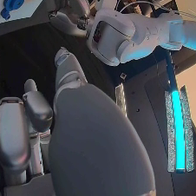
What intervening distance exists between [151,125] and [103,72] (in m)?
1.308

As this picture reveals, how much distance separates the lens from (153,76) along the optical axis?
7.728 feet

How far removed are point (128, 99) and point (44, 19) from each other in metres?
2.056

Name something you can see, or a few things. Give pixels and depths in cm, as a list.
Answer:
- knob (15, 1): 18.7 cm

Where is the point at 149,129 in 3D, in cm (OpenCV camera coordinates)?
(76.2, 35.0, 163.7)

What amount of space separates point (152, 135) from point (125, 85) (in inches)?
52.38

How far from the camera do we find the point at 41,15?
43.7 centimetres

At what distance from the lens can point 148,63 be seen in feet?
8.651

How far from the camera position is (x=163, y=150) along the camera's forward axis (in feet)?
4.387

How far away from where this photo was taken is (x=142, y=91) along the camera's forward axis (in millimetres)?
2253

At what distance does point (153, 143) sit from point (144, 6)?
1362mm

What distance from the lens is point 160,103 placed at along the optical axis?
1.825m

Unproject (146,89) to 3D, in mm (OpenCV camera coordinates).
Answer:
(951, -129, 2215)

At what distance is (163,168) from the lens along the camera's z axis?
1.202 metres

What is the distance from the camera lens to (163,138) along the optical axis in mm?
1435
